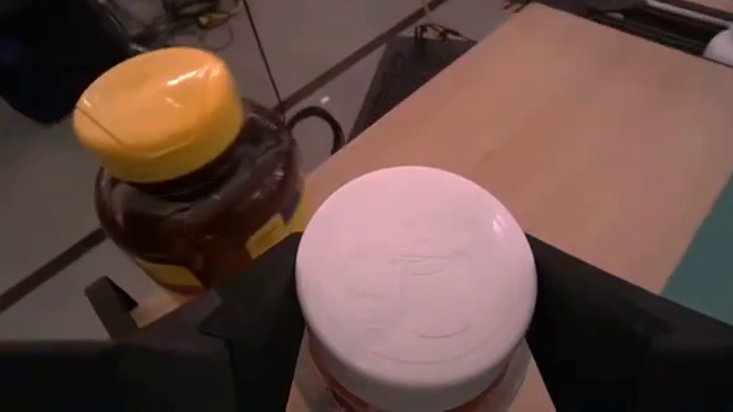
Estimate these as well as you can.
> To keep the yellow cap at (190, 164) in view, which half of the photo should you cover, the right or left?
right
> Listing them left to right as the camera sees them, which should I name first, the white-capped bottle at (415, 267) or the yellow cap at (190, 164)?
the yellow cap
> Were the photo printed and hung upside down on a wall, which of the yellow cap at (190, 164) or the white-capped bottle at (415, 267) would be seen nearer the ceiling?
the white-capped bottle
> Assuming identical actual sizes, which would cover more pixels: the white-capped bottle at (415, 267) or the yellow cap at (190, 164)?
the white-capped bottle
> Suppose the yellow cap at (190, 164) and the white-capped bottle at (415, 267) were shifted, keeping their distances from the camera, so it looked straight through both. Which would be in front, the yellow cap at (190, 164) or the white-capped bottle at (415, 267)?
the white-capped bottle
